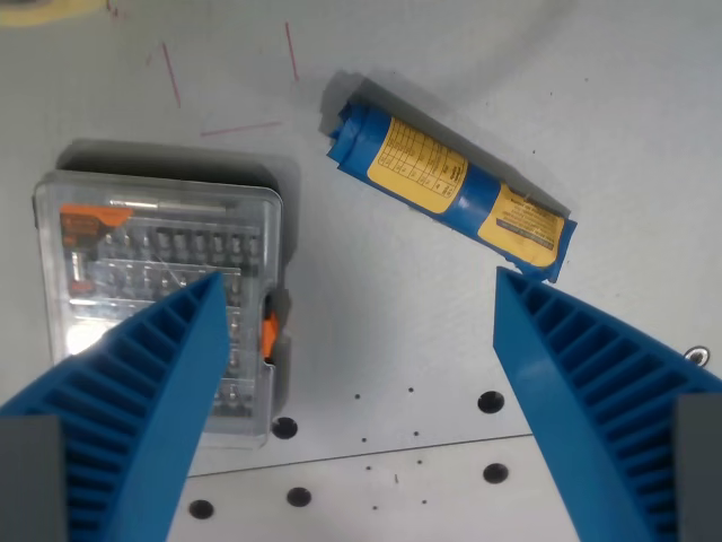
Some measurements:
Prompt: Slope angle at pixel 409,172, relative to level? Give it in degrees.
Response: 11

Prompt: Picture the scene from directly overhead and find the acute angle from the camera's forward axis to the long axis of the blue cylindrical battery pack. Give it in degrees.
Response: 57

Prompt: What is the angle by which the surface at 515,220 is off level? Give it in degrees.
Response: 11

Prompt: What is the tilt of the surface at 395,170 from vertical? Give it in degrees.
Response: 74

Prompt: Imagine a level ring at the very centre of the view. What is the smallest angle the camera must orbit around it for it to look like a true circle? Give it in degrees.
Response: 23

